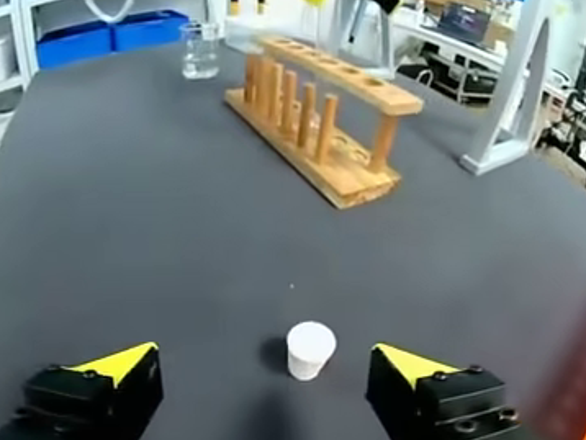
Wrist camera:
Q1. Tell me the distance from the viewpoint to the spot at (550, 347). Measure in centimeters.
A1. Depth: 17.4 cm.

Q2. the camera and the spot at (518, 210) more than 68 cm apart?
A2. No.

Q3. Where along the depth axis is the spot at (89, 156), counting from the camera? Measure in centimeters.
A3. It's roughly 29.7 cm from the lens.

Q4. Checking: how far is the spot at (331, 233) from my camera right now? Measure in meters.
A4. That's 0.243 m.

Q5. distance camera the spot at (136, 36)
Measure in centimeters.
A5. Around 147.7 cm.

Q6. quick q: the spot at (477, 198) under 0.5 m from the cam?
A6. Yes.

